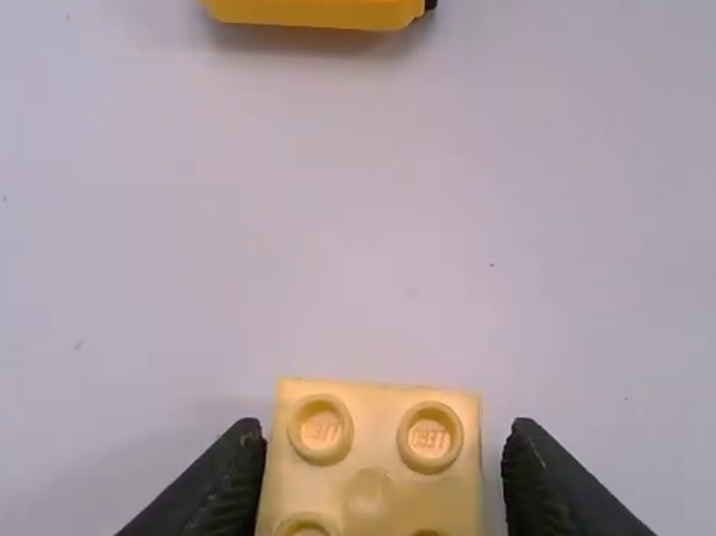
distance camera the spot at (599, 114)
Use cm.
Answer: 14.0 centimetres.
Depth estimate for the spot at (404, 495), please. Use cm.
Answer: 8.6 centimetres.
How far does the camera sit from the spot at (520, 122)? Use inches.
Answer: 5.5 inches.
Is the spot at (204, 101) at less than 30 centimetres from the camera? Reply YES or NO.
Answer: YES.
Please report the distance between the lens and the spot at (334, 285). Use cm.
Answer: 12.4 centimetres.
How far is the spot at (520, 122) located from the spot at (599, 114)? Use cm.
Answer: 2.0 centimetres.
